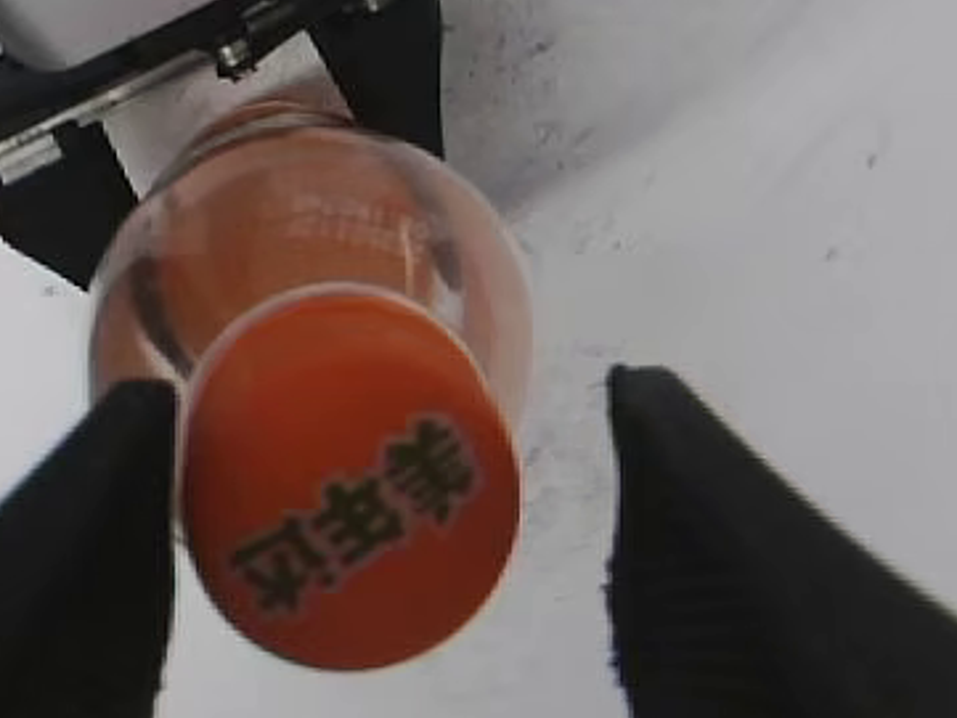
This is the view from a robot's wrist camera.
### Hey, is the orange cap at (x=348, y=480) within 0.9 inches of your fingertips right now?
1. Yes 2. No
1

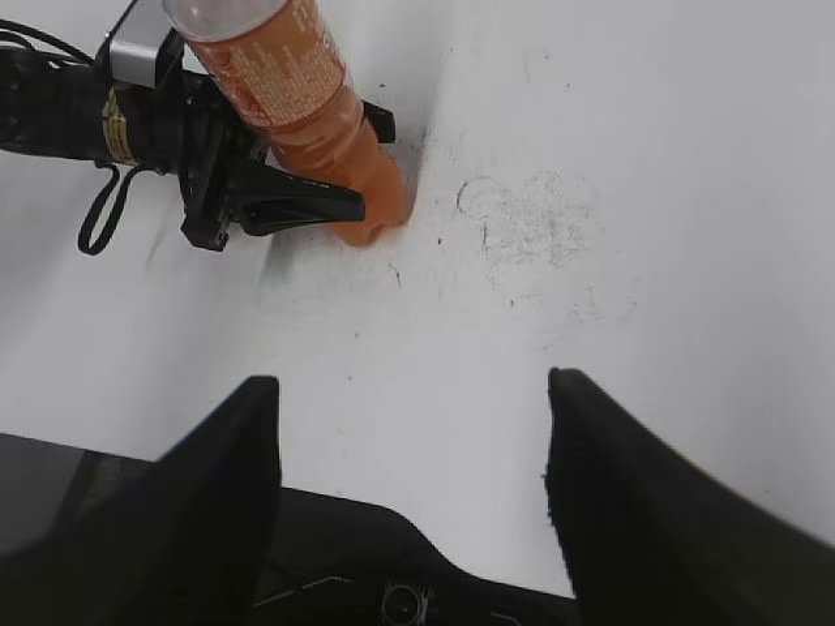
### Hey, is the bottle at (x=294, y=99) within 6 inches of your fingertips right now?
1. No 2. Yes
1

